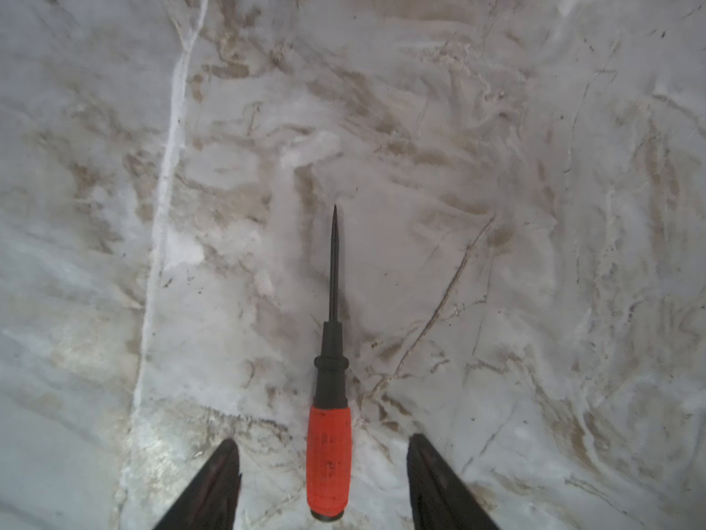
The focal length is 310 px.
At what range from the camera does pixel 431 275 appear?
0.15 meters

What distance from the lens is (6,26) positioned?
118 mm

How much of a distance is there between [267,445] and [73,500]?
0.262 ft

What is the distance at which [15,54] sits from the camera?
0.387ft

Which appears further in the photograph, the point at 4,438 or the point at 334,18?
the point at 334,18

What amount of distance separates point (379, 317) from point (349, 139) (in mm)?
81

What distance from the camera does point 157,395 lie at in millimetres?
121

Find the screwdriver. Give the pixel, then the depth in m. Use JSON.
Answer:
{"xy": [329, 460], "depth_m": 0.121}

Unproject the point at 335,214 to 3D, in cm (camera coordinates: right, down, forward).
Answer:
(-0.9, -2.2, 14.6)

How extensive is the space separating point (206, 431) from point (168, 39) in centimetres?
16.2

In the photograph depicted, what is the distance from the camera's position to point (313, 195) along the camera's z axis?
144mm

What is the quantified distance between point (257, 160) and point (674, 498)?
0.28m

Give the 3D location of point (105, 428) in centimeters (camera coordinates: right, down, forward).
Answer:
(-10.3, 6.4, 11.5)

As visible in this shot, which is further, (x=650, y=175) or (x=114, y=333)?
(x=650, y=175)

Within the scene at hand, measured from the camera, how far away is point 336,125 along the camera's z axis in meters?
0.15

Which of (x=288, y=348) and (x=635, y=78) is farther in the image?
(x=635, y=78)

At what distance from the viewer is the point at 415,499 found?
0.09m

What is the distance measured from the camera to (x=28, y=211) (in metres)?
0.11
